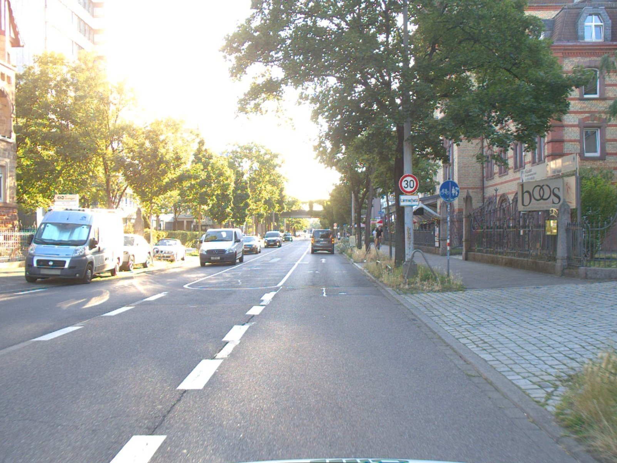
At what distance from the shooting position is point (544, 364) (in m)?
7.02

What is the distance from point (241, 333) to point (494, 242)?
17280mm

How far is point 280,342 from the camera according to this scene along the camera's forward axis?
8698mm

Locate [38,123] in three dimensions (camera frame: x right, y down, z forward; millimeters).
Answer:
(-18592, -7087, 43413)

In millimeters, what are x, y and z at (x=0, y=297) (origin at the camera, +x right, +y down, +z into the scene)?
(-8387, 1706, 17261)

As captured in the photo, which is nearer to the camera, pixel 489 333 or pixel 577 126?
pixel 489 333

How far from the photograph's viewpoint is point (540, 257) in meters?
20.2

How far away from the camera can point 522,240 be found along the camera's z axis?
21.4m

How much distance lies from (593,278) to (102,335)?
11.7 metres

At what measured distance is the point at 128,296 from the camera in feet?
52.5

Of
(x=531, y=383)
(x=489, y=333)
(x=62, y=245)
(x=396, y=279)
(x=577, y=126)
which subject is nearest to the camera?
(x=531, y=383)

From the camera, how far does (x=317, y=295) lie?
15.3 metres

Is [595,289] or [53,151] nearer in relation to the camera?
[595,289]

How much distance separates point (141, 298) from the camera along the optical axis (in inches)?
606

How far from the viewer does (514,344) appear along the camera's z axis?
8.13 meters

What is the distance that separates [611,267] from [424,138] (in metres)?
7.18

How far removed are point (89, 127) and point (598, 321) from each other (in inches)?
1673

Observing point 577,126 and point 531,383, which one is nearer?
point 531,383

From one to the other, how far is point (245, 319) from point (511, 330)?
4.63 m

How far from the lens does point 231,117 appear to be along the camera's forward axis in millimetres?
22957

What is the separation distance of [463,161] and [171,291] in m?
35.7

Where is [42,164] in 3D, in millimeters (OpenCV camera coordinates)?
(-18541, -4428, 43925)

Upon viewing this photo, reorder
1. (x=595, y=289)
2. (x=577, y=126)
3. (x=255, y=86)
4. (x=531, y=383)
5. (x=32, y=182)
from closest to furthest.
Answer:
(x=531, y=383) < (x=595, y=289) < (x=255, y=86) < (x=577, y=126) < (x=32, y=182)
